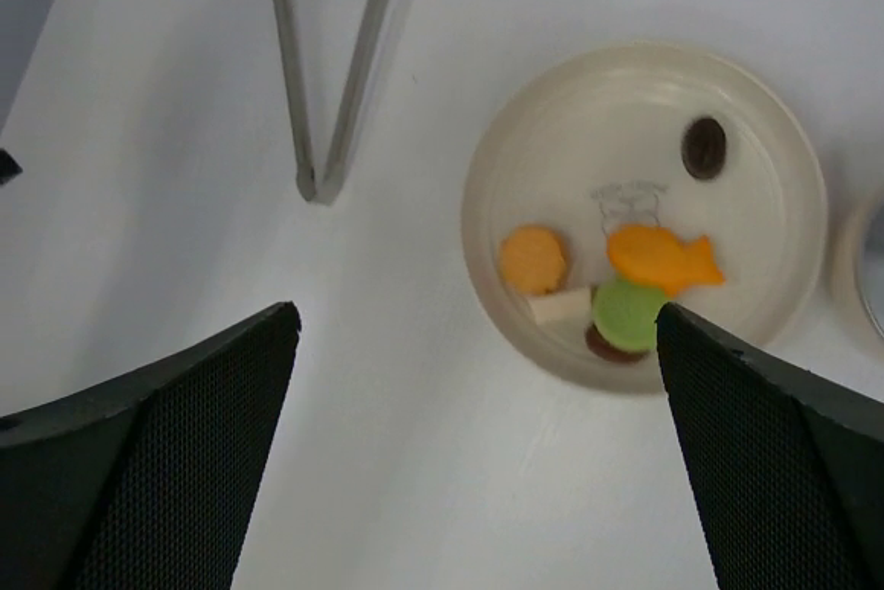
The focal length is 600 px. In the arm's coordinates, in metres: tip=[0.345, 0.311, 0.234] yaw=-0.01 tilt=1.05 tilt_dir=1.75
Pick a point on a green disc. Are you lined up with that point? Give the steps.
Green disc: at (625, 307)
Spot straight below the gripper: (583, 319)
Gap right in the image ≈ 0.024 m
Gap up in the image ≈ 0.007 m
Image right, in the arm's axes = (cos(yaw), sin(yaw)) = (cos(-0.01), sin(-0.01)) = (1.000, -0.010)
Image up, in the arm's axes = (-sin(yaw), cos(yaw)) = (0.010, 1.000)
Move = gap right · image right + gap up · image up = 0.024 · (1.000, -0.010) + 0.007 · (0.010, 1.000) = (0.024, 0.007) m
Goal = tip + move = (0.345, 0.311) + (0.024, 0.007) = (0.369, 0.318) m
Distance to move = √(0.024² + 0.007²) = 0.025 m
Lined up (within 0.02 m)? 0.025 ≥ 0.02, so no
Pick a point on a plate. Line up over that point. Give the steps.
Plate: at (576, 157)
Spot straight below the gripper: (583, 319)
Gap right in the image ≈ -0.004 m
Gap up in the image ≈ 0.096 m
Image right, in the arm's axes = (cos(yaw), sin(yaw)) = (cos(-0.01), sin(-0.01)) = (1.000, -0.010)
Image up, in the arm's axes = (-sin(yaw), cos(yaw)) = (0.010, 1.000)
Move = gap right · image right + gap up · image up = -0.004 · (1.000, -0.010) + 0.096 · (0.010, 1.000) = (-0.003, 0.096) m
Goal = tip + move = (0.345, 0.311) + (-0.003, 0.096) = (0.342, 0.407) m
Distance to move = √((-0.003)² + 0.096²) = 0.096 m
Lined up already (within 0.02 m)? 0.096 ≥ 0.02, so no
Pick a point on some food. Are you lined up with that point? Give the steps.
Food: at (648, 256)
Spot straight below the gripper: (583, 319)
Gap right in the image ≈ 0.037 m
Gap up in the image ≈ 0.034 m
Image right, in the arm's axes = (cos(yaw), sin(yaw)) = (cos(-0.01), sin(-0.01)) = (1.000, -0.010)
Image up, in the arm's axes = (-sin(yaw), cos(yaw)) = (0.010, 1.000)
Move = gap right · image right + gap up · image up = 0.037 · (1.000, -0.010) + 0.034 · (0.010, 1.000) = (0.037, 0.034) m
Goal = tip + move = (0.345, 0.311) + (0.037, 0.034) = (0.382, 0.345) m
Distance to move = √(0.037² + 0.034²) = 0.050 m
Lined up (within 0.02 m)? 0.050 ≥ 0.02, so no
